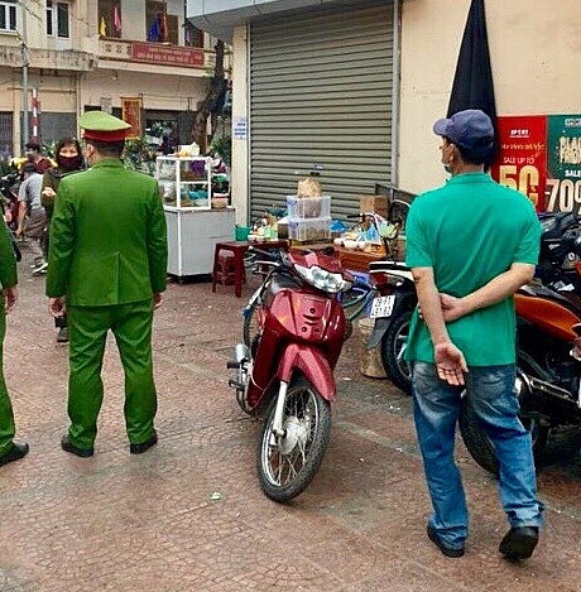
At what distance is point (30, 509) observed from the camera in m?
4.20

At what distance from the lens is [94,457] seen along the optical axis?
486 cm

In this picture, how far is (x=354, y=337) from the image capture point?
7731 mm

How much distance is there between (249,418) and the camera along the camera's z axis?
18.2ft

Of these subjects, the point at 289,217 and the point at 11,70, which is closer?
the point at 289,217

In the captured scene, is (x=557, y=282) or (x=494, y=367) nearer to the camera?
(x=494, y=367)

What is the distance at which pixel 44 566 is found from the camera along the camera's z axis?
3645 millimetres

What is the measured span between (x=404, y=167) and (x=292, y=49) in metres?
2.58

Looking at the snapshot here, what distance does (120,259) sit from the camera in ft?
15.3

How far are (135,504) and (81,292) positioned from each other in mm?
1136

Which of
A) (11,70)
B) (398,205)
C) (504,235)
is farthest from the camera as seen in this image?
(11,70)

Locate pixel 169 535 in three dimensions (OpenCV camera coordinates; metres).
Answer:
(-0.52, 1.04, 3.91)

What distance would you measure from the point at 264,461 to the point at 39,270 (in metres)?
7.74

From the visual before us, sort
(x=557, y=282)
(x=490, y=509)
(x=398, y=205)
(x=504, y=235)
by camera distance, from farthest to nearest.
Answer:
(x=398, y=205)
(x=557, y=282)
(x=490, y=509)
(x=504, y=235)

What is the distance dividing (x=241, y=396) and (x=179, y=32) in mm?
30308

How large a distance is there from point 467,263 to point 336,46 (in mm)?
7772

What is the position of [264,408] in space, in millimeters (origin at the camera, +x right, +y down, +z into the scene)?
(-141, 617, 4885)

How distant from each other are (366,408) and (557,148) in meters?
3.81

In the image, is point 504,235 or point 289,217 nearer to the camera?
point 504,235

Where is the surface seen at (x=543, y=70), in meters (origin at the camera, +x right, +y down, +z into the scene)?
(2.42, -2.16, 8.25)

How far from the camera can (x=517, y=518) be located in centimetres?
346

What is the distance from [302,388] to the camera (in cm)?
429

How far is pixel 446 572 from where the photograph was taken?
11.5 feet
